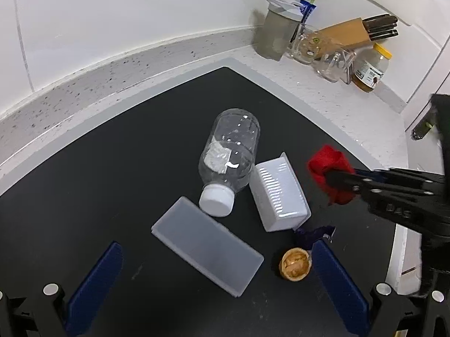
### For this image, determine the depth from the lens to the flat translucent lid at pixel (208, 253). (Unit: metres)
0.207 metres or so.

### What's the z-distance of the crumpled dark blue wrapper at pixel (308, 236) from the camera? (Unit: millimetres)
Roughly 217 millimetres from the viewpoint.

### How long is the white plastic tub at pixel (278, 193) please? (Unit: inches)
Approximately 3.0 inches.

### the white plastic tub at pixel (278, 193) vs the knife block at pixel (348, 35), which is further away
The knife block is deeper.

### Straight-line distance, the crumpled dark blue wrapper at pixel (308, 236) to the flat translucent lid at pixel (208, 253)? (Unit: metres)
It comes to 0.104 metres.

